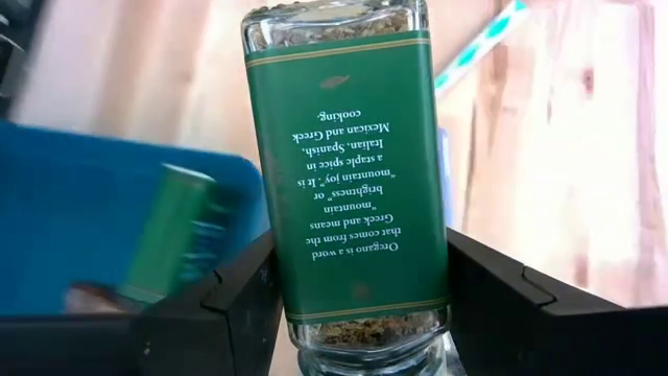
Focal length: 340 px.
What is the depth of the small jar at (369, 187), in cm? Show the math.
True size ≈ 4.0 cm
Opposite edges: (268, 196), (440, 182)
Size in the image = √((440 - 268)² + (196 - 182)²) = 173 px
Depth = focal length · true size / size in the image = 340 · 4.0 / 173 = 7.9 cm
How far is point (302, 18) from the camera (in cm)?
7.4
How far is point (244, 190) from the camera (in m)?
0.20
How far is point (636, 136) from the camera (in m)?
0.25
